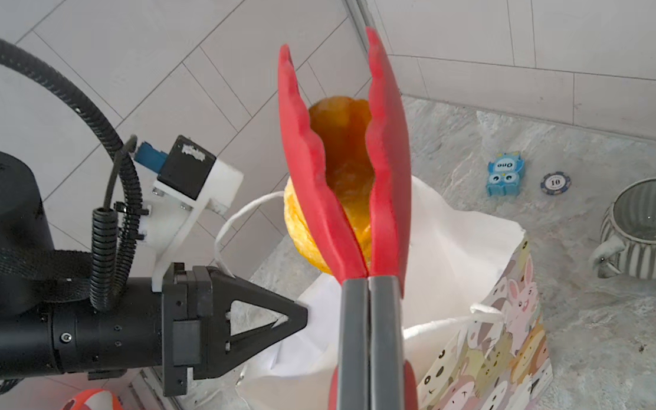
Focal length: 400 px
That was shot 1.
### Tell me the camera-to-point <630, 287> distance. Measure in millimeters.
Roughly 425 mm.

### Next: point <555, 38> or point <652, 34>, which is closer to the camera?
Point <652, 34>.

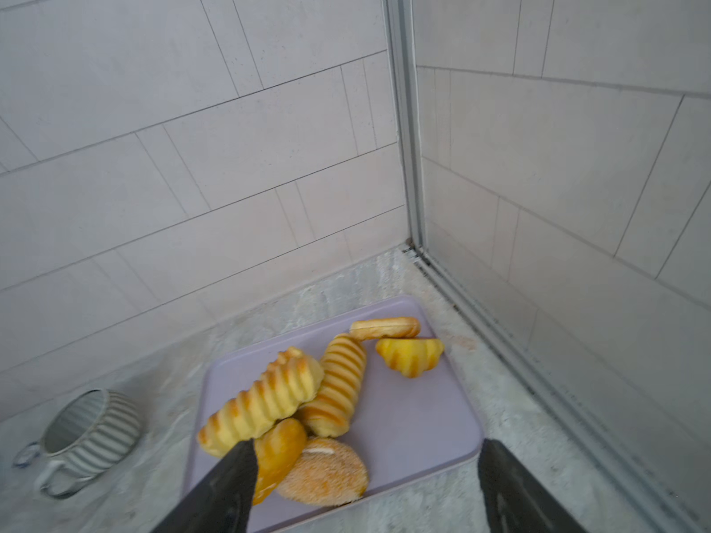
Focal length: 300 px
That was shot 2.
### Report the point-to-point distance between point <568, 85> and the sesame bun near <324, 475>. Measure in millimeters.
Straight line: 427 mm.

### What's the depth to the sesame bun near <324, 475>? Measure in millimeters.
The sesame bun near <324, 475> sits about 303 mm away.

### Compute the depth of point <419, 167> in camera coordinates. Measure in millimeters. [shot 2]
Estimated at 579 mm.

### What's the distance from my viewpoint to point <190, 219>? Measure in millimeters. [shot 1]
277 mm, roughly.

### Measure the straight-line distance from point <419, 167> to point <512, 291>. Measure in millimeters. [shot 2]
approx 275 mm

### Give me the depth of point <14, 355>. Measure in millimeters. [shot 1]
Estimated at 237 mm.

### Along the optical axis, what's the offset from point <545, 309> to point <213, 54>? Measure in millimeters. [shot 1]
by 256 mm

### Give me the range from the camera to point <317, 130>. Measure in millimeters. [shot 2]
520 mm from the camera.

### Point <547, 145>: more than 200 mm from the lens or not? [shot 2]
Yes

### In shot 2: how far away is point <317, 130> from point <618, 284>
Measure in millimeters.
Around 461 mm.

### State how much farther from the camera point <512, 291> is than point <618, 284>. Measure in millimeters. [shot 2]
158 mm, approximately.

